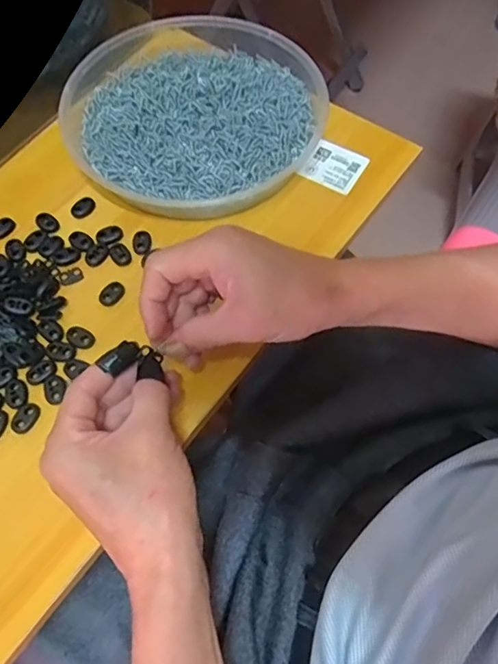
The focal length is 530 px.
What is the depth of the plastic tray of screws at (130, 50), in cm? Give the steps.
Edge pixels: (57, 116), (327, 116)
Real span ~ 23.9 cm
Apparent span = 327 - 57 = 270 px
Depth = focal length * real span / apparent span = 530 * 23.9 / 270 = 46.9 cm
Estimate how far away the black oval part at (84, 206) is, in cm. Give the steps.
Edge pixels: (72, 215), (94, 200)
Real span ~ 2.2 cm
Apparent span = sqrt((94 - 72)**2 + (215 - 200)**2) = 27 px
Depth = focal length * real span / apparent span = 530 * 2.2 / 27 = 43.2 cm
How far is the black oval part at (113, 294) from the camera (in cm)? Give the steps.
Edge pixels: (101, 304), (121, 284)
Real span ~ 2.2 cm
Apparent span = sqrt((121 - 101)**2 + (304 - 284)**2) = 28 px
Depth = focal length * real span / apparent span = 530 * 2.2 / 28 = 41.6 cm
